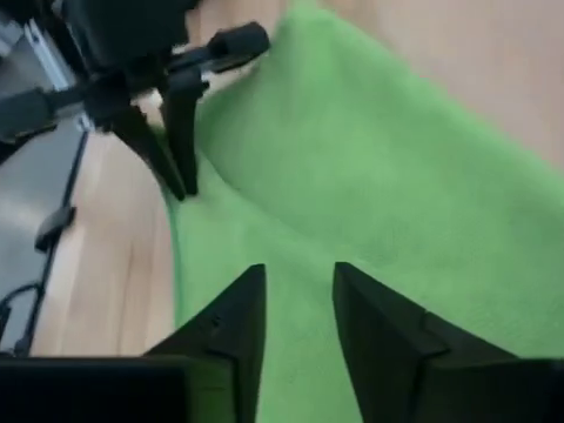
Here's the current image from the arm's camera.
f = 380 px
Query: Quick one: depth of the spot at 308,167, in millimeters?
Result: 229
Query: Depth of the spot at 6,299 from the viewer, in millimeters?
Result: 314
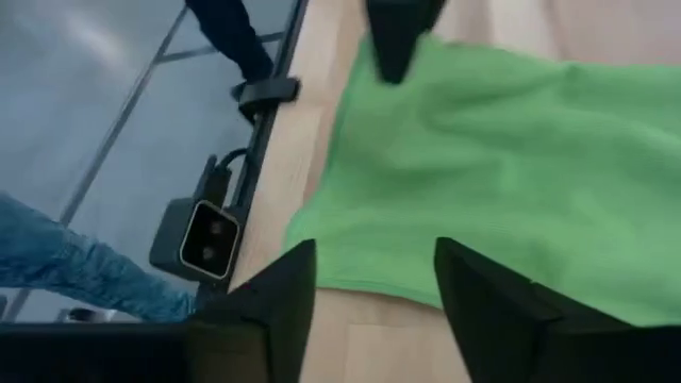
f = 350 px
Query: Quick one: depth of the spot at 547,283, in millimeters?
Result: 181
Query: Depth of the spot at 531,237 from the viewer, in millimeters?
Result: 195
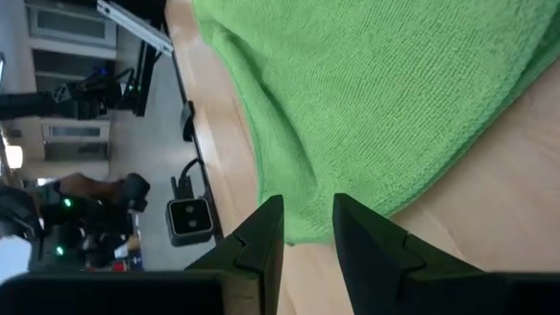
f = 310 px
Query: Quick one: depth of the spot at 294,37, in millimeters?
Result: 225
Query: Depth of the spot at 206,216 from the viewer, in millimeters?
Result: 353
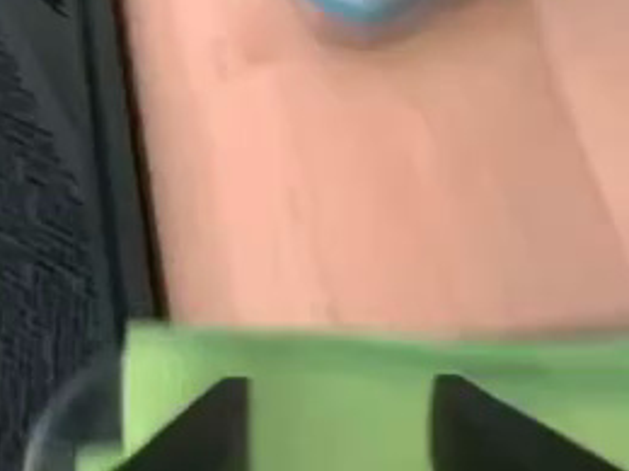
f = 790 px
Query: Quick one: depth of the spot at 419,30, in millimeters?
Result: 298
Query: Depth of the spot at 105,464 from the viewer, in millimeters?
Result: 178
